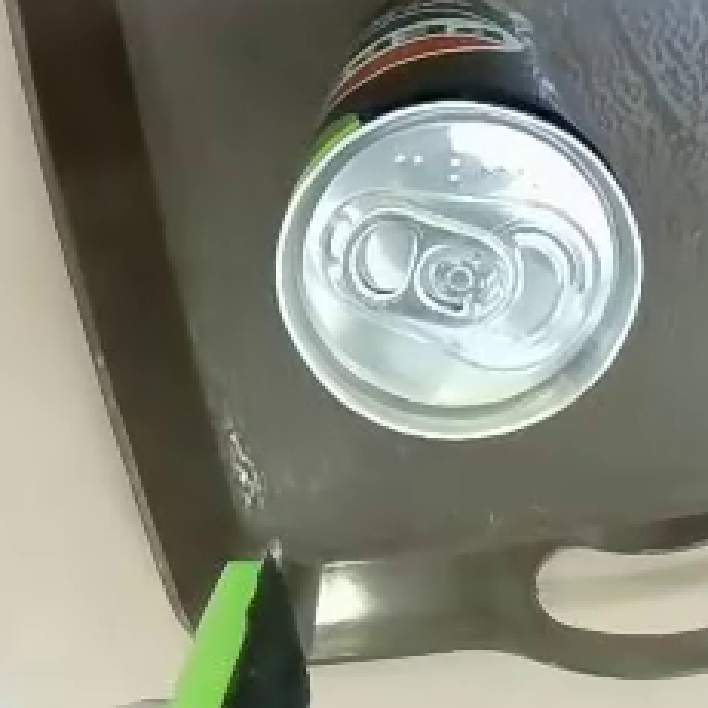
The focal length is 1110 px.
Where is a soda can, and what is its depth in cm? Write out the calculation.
Location: (458, 243)
Opposite edges: (283, 320), (588, 142)
Apparent size = sqrt((588 - 283)**2 + (320 - 142)**2) = 353 px
Physical size ~ 4.9 cm
Distance from the camera = focal length * physical size / apparent size = 1110 * 4.9 / 353 = 15.4 cm
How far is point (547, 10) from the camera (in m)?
0.262
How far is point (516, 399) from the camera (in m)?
0.159
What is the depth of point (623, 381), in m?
0.300
